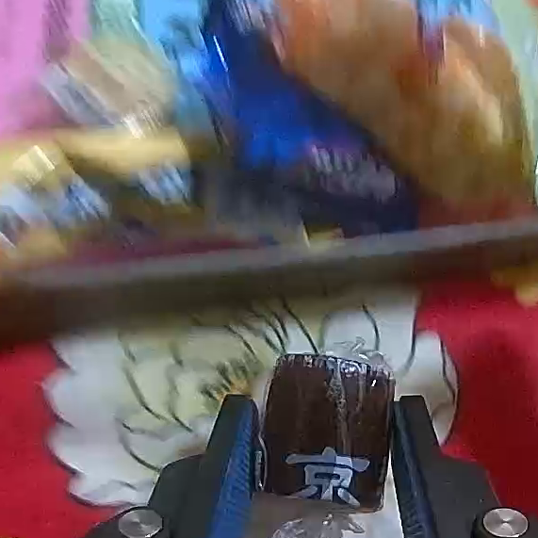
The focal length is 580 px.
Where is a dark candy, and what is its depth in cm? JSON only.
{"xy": [330, 433], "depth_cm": 10.6}
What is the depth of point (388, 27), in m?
0.121
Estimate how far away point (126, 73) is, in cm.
14.5
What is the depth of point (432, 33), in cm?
12.4
